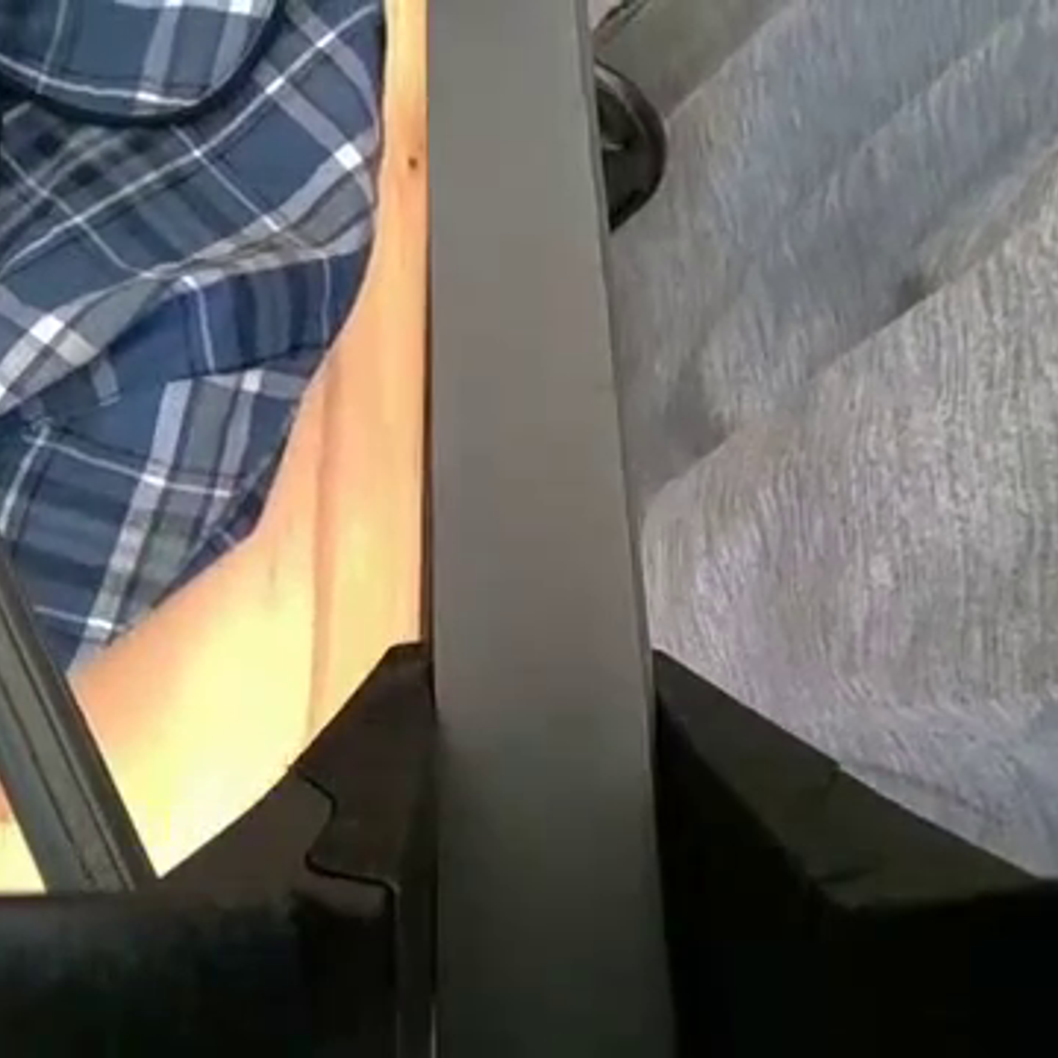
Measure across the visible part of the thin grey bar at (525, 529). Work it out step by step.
Actual size ≈ 2.0 cm
Edges: (432, 531), (631, 527)
Size in pixels = √((631 − 432)² + (531 − 527)²) = 199 px
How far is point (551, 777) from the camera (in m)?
0.086
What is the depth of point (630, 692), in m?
0.089
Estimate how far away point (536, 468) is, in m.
0.098
